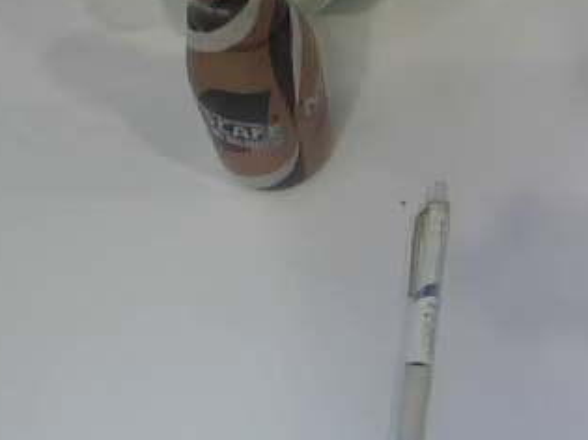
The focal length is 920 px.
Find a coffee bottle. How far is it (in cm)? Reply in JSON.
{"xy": [254, 68], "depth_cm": 36.5}
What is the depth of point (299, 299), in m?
0.438
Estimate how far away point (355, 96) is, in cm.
47.1
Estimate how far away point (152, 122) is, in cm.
47.1
